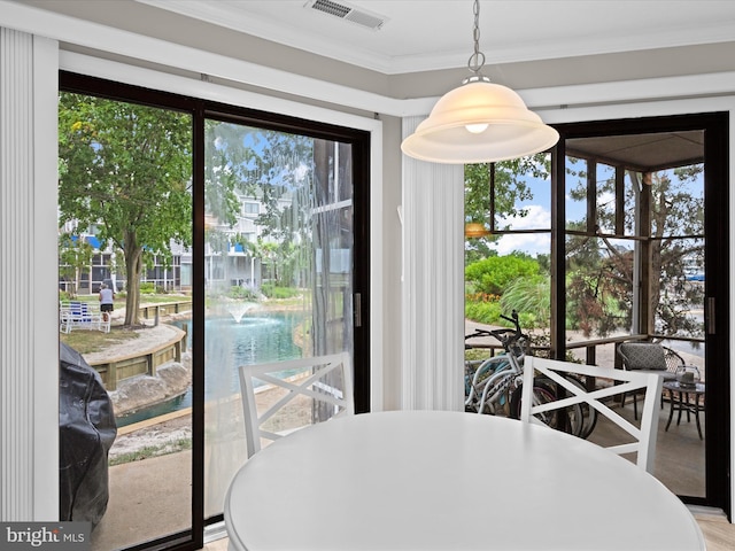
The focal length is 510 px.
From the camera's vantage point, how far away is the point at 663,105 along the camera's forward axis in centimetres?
266

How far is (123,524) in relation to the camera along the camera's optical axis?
227 centimetres

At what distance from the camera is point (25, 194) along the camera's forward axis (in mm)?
1916

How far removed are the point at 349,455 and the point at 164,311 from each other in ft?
4.25

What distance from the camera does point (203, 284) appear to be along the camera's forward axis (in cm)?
244

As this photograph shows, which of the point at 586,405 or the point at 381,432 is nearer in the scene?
the point at 381,432

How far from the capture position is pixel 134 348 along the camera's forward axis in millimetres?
2279

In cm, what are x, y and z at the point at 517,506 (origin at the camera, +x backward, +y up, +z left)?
(-114, -52, -34)

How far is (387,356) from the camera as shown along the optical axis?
3.03m

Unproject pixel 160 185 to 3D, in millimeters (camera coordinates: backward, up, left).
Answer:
(-2320, 413, 950)

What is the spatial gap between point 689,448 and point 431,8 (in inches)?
105

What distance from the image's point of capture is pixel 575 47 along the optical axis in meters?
2.72

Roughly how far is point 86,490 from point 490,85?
2.23m

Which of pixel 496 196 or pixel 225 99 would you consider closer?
pixel 225 99

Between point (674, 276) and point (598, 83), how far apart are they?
45.0 inches

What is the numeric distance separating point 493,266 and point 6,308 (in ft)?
7.97

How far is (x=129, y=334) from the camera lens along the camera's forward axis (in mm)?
2260

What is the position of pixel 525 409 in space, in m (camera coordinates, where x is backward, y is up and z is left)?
(-2.05, -0.54, -0.64)

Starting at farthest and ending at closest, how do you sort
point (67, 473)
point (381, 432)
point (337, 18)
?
point (337, 18), point (67, 473), point (381, 432)

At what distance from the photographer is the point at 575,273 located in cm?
292

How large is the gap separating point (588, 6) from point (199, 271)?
7.24 feet

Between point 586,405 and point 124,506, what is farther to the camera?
point 586,405

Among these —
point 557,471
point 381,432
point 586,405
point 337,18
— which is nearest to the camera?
point 557,471
